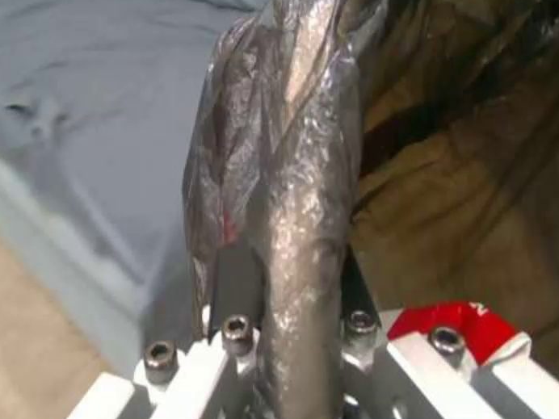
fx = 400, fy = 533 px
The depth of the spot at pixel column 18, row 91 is 0.543 m.
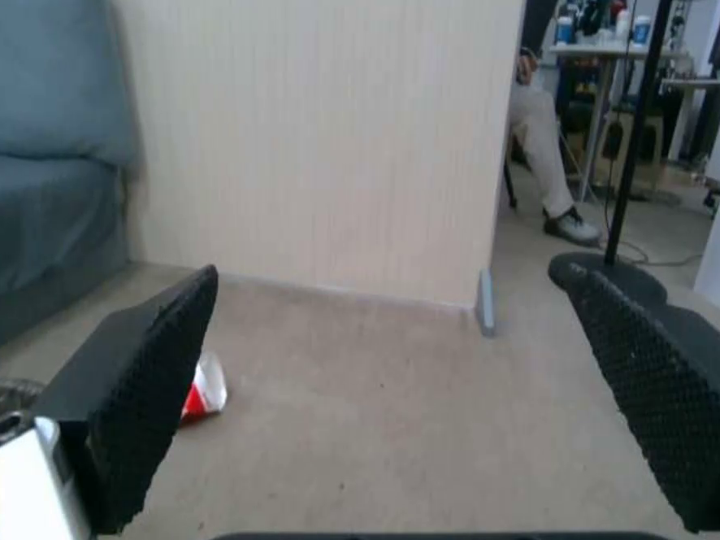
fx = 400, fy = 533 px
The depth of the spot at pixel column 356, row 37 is 1.118 m.
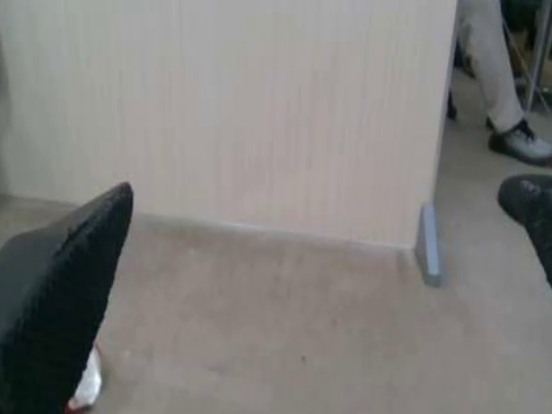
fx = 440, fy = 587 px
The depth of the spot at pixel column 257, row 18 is 1.038 m.
